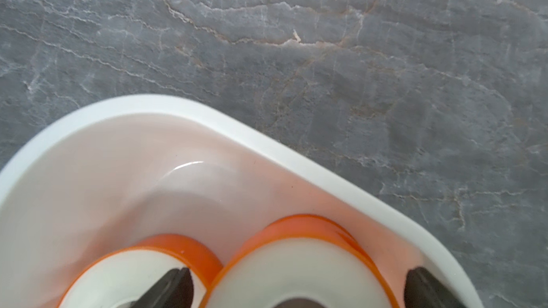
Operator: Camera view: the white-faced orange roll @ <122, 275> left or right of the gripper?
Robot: Should be left.
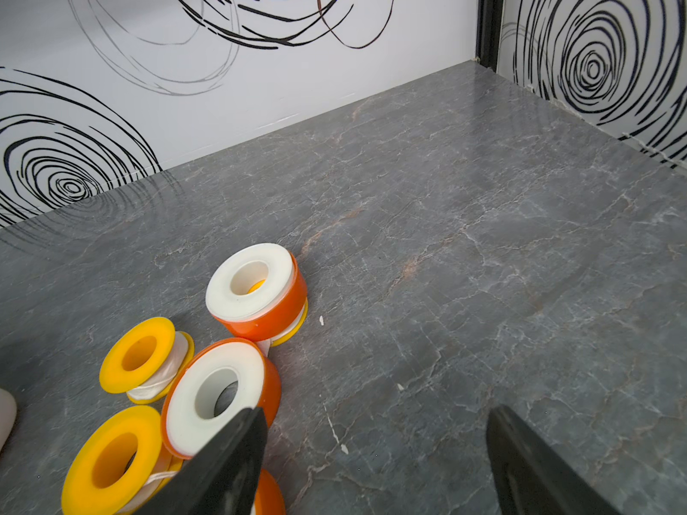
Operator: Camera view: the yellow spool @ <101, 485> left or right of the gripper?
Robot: Should be left.
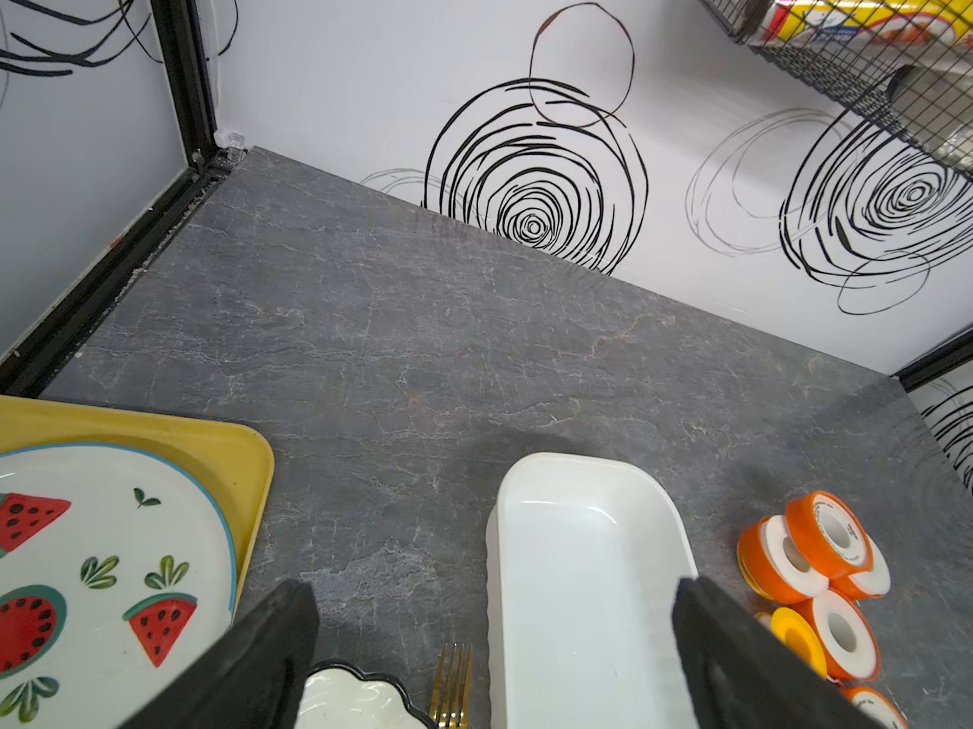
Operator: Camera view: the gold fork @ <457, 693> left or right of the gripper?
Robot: Should be left.
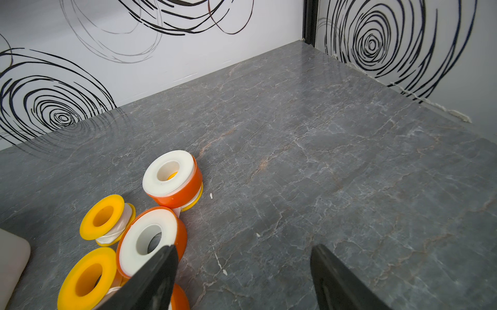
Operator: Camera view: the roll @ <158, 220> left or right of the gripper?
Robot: Should be left.
